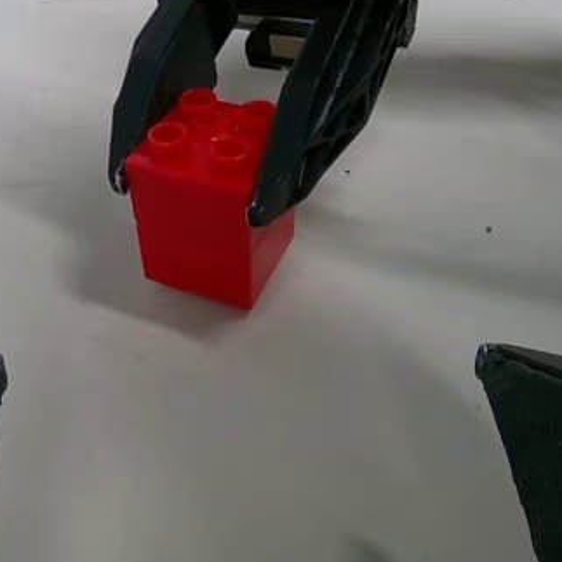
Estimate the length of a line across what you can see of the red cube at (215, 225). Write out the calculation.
Actual span ≈ 5.3 cm
Edge pixels: (192, 91), (229, 304)
Span in the image = √((229 − 192)² + (304 − 91)²) = 216 px
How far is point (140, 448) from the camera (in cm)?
14.7
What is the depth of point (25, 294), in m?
0.188
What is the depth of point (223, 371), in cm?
16.3
